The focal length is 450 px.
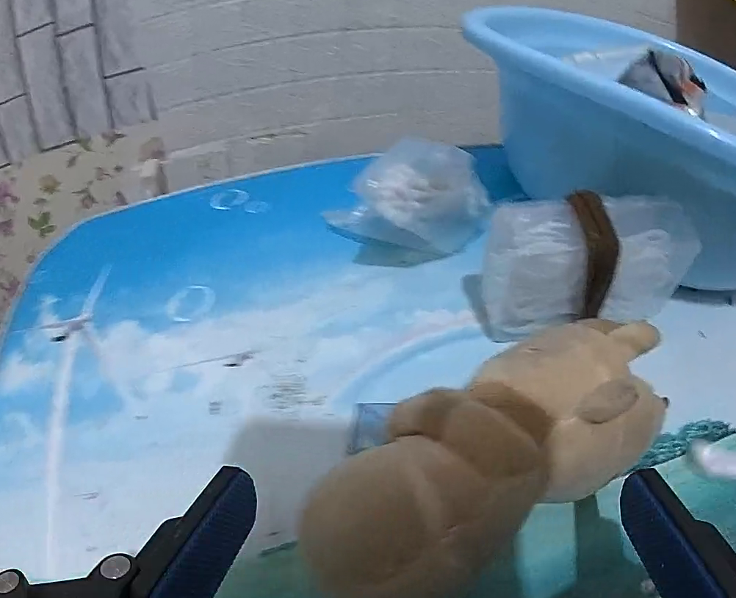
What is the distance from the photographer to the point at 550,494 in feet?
0.326

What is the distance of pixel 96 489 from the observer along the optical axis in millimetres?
132

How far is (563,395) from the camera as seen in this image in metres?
0.101

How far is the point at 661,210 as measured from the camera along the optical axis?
0.139 m

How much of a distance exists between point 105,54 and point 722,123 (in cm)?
73.4

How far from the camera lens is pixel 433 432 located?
0.098 metres

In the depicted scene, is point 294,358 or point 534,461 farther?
point 294,358

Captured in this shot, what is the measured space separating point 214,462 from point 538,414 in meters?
0.105

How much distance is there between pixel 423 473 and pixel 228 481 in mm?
46

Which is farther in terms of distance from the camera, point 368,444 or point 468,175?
point 468,175

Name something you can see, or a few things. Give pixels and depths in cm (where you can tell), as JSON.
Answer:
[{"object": "tan plush toy", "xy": [471, 469], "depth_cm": 9.2}, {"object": "blue basin", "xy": [669, 145], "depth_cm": 12.3}, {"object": "table", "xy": [155, 322], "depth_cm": 18.7}, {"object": "brown band", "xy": [601, 256]}]

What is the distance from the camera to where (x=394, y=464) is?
0.089 metres

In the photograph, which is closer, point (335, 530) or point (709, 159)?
point (335, 530)

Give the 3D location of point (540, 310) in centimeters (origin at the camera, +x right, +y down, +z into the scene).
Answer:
(6.2, 0.4, 15.4)

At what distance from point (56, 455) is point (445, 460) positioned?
153 millimetres

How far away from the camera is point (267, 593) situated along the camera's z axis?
109 mm

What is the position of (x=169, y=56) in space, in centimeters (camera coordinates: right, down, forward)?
(-30.7, -36.2, 55.8)

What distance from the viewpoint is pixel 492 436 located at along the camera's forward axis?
0.097m
